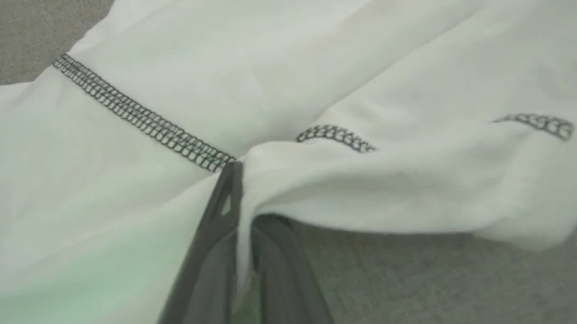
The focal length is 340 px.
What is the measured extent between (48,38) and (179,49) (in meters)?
0.088

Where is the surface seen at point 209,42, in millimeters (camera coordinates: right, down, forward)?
(-33, -50, 135)

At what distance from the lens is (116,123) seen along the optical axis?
12.1 centimetres

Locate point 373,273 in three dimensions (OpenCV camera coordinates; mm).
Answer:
(26, 35, 114)

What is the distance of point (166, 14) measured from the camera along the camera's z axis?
0.436 ft

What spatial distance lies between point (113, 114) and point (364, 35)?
10.4 cm

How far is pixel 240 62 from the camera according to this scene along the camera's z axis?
13.2cm

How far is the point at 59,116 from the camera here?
0.121m

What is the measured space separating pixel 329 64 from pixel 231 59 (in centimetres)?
3.9

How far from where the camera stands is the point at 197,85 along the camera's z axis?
12.8 cm

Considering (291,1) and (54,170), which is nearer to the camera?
(54,170)

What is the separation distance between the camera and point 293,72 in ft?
0.426

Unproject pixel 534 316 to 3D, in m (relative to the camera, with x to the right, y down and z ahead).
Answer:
(0.073, 0.046, 0.111)

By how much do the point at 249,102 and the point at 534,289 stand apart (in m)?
0.109

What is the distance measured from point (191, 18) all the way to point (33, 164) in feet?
0.282

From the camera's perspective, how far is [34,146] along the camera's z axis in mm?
116

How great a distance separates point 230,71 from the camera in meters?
0.130

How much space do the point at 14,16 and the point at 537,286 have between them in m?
0.272

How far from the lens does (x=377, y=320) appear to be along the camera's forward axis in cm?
10.8

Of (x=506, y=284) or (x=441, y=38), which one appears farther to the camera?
(x=441, y=38)

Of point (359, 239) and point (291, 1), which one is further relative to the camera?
point (291, 1)
